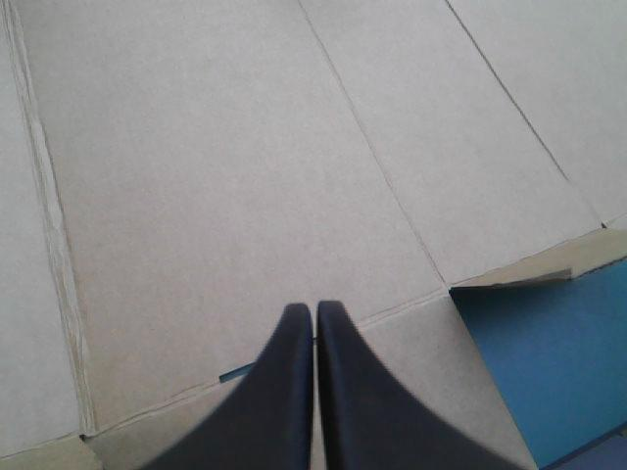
How far is it from the fingertips to the box at (245, 148), in mm? Tell me briefly. -> Around 171 mm, I'd say.
